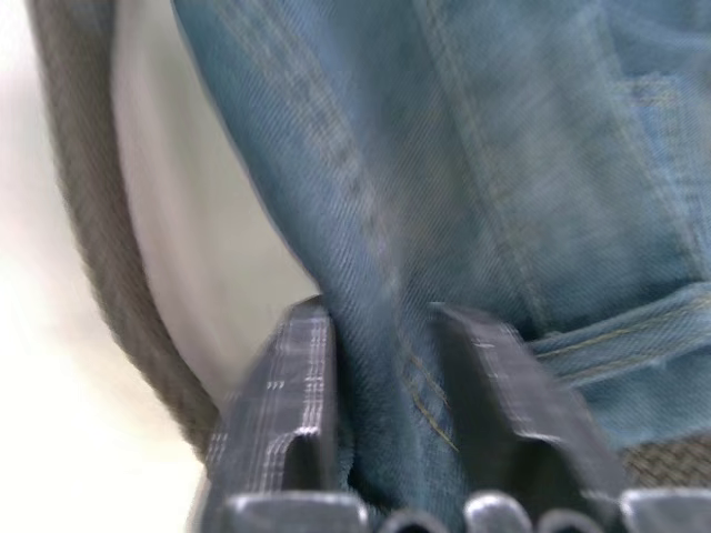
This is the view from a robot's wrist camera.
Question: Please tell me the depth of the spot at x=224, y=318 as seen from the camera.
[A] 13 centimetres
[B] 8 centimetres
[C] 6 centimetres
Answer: [A]

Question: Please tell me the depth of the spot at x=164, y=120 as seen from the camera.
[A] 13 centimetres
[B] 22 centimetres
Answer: [A]

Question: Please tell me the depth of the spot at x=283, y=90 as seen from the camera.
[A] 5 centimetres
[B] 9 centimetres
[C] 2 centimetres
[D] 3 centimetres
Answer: [B]

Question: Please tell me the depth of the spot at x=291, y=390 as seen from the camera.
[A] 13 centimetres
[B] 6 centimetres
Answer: [B]

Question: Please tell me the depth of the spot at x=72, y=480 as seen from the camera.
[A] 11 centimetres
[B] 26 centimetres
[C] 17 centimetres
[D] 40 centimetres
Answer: [A]

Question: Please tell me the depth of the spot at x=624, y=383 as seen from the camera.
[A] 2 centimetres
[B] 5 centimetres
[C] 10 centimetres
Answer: [C]

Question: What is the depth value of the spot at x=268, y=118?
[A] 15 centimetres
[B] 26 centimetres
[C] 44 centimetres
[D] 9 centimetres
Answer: [D]

